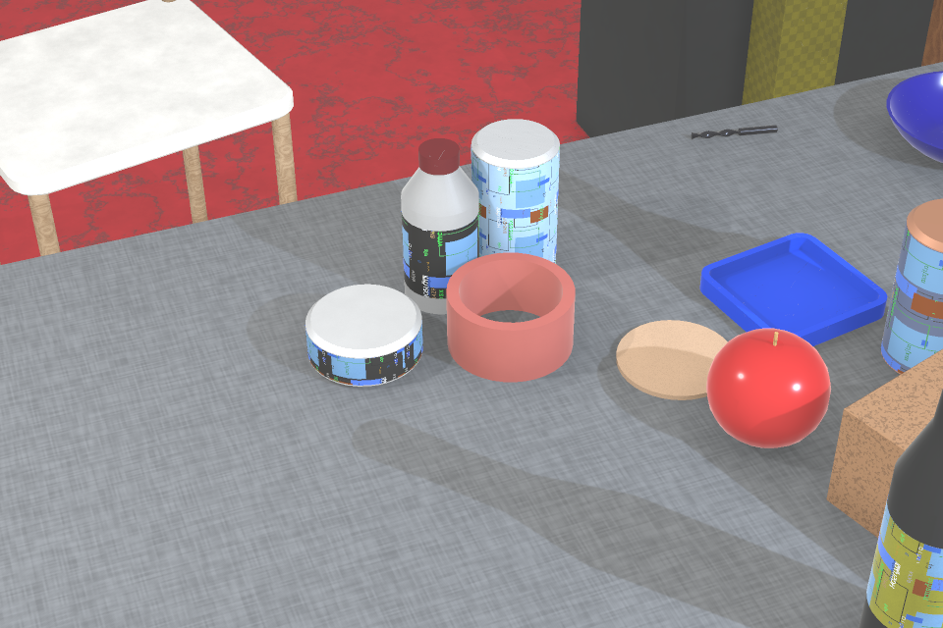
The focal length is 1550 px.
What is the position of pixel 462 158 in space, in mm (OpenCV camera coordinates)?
(-18, -302, 3017)

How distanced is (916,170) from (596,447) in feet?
1.507

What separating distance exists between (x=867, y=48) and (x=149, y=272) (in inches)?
73.20

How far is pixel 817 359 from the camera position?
1.039 meters

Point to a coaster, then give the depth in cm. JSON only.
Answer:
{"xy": [669, 358], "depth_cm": 113.8}

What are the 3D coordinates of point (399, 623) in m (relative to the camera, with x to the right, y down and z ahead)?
(-0.044, 0.189, 0.947)

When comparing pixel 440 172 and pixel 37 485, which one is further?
pixel 440 172

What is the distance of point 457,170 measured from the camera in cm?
113.6

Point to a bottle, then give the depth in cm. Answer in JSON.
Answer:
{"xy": [437, 224], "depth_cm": 113.6}

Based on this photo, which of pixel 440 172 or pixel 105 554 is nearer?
pixel 105 554

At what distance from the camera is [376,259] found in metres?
1.244

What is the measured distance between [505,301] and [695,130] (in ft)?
1.032

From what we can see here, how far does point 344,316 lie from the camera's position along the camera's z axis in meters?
1.129

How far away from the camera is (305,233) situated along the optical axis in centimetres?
127.3

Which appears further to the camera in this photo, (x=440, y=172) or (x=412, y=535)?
(x=440, y=172)

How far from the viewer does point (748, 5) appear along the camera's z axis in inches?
102.68

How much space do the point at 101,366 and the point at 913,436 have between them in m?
0.575

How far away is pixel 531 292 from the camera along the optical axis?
1.176m

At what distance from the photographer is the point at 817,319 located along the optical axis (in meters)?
1.175
